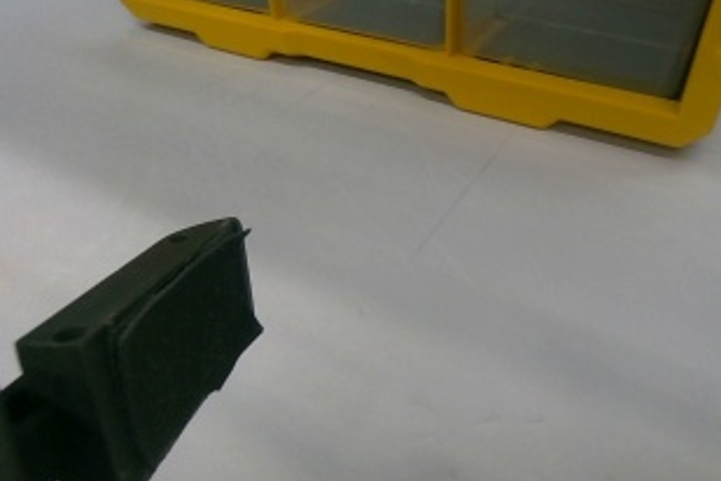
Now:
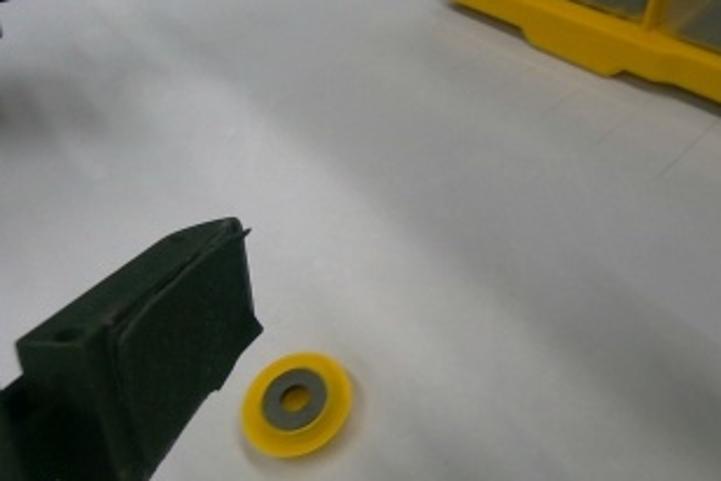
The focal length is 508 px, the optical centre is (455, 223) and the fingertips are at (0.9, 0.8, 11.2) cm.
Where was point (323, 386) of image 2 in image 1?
out of view
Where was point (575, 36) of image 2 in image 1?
[230, 31]
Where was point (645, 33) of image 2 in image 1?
[276, 21]
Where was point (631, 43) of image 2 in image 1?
[265, 29]
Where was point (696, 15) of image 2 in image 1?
[320, 6]
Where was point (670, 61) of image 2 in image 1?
[292, 37]
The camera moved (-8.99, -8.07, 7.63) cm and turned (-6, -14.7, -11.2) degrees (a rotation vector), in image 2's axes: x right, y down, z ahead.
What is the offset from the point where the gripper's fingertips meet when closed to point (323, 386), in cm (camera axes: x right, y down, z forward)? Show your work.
In image 1: out of view, so can't triangulate
Depth by eye ≈ 14.1 cm
Right of the camera = (x - centre x) · depth / focal length = (323 - 455) · 14.1 / 508 = -3.7 cm
Down from the camera = (y - centre y) · depth / focal length = (386 - 223) · 14.1 / 508 = 4.5 cm
Offset = (right, down, depth) - fingertips = (-3.7, 4.5, 14.1) - (0.9, 0.8, 11.2) = (-4.6, 3.7, 2.9) cm
Between the fingers? no
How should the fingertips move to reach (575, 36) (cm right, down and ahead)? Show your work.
In image 1: (230, 31)
Lens distortion: small
Without the rotation = (230, 31) rotated by (6, 14.7, 11.2) degrees = (410, -44)
Disparity in x = 410 - 575 = -165 px
Pixels from centre = 410 - 455 = -45 px
Depth = (focal length · move right - pixels from centre · move ahead) / disparity = (508 · (-8.99) - (-45) · 7.63) / (-165) = (-4566.92 - (-343.35)) / (-165) = -4223.57 / (-165) = 25.6 cm
Right of the camera = (x - centre x) · depth / focal length = (575 - 455) · 25.6 / 508 = 6.0 cm
Down from the camera = (y - centre y) · depth / focal length = (36 - 223) · 25.6 / 508 = -9.4 cm
Offset = (right, down, depth) - fingertips = (6.0, -9.4, 25.6) - (0.9, 0.8, 11.2) = (5.1, -10.2, 14.4) cm
Between the fingers? no
